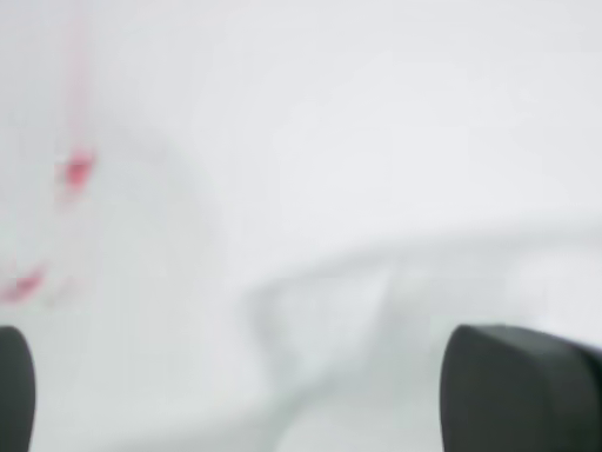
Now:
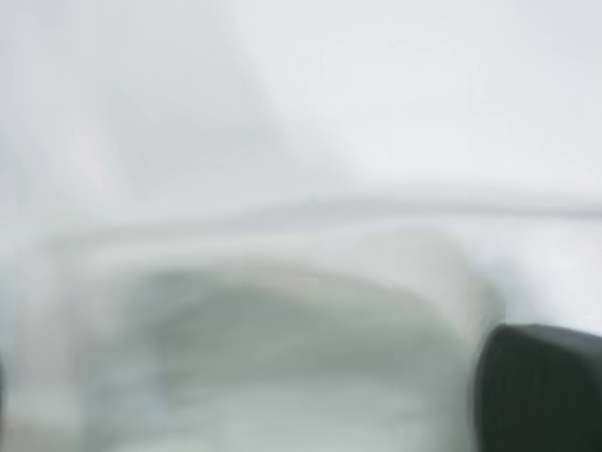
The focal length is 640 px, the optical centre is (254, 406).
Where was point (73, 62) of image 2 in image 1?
[267, 180]
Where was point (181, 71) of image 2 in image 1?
[330, 176]
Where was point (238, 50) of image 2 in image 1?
[364, 159]
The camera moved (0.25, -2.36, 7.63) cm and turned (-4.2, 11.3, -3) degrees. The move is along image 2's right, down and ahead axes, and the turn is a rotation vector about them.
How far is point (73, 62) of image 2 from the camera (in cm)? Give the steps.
In image 1: (267, 180)
Lens distortion: small
Without the rotation = (267, 180) rotated by (4.2, -11.3, 3) degrees = (152, 120)
Disparity in x = 152 - 73 = 79 px
Pixels from centre = 152 - 254 = -102 px
Depth = (focal length × move right - pixels from centre × move ahead) / disparity = (640 × 0.25 - (-102) × 7.63) / 79 = (160 - (-778.26)) / 79 = 938.26 / 79 = 11.9 cm
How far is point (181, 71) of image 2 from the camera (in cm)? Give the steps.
In image 1: (330, 176)
Lens distortion: small
Without the rotation = (330, 176) rotated by (4.2, -11.3, 3) degrees = (217, 124)
Disparity in y = 124 - 71 = 53 px
Pixels from centre = 124 - 406 = -282 px
Depth = (focal length × move down - pixels from centre × move ahead) / disparity = (640 × (-2.36) - (-282) × 7.63) / 53 = (-1510.4 - (-2151.66)) / 53 = 641.26 / 53 = 12.1 cm
